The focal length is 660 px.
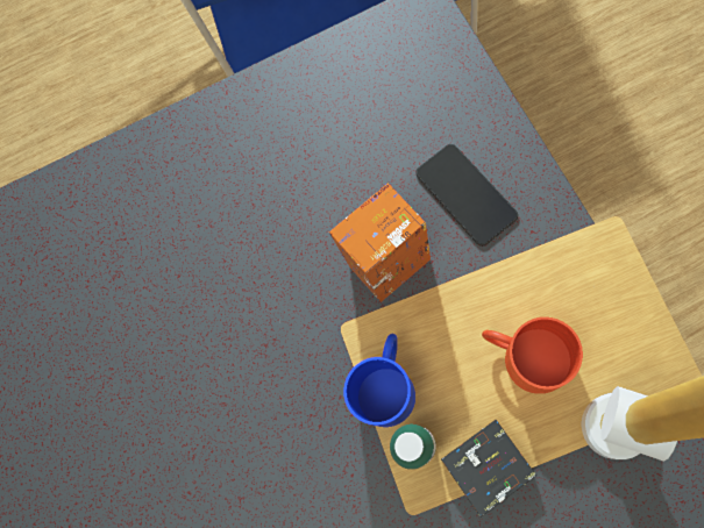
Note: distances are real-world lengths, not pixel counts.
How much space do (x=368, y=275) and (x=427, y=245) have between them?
0.384 ft

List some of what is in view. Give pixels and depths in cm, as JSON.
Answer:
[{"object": "bottle", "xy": [412, 447], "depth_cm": 70.9}, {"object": "mug", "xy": [379, 389], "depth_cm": 87.1}, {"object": "box", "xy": [488, 468], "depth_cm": 80.0}]

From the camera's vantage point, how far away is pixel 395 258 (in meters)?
0.791

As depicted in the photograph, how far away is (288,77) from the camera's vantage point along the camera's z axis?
3.356 ft

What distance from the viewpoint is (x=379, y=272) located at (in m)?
0.792

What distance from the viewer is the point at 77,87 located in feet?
7.189

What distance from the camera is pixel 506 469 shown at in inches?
31.33

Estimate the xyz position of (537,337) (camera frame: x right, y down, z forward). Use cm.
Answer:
(24.4, 9.8, 85.7)

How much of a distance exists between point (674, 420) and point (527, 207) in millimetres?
438

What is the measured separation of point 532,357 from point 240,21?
53.20 inches

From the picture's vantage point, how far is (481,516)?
78.7 centimetres

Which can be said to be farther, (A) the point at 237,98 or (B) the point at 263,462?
(A) the point at 237,98

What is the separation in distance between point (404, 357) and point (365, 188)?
0.250 metres

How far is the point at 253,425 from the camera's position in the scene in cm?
89.0

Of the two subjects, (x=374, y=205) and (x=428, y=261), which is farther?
(x=428, y=261)

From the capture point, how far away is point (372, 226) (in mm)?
772

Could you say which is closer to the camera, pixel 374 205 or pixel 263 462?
pixel 374 205

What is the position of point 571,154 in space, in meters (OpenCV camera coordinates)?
(0.640, -0.320, 1.885)
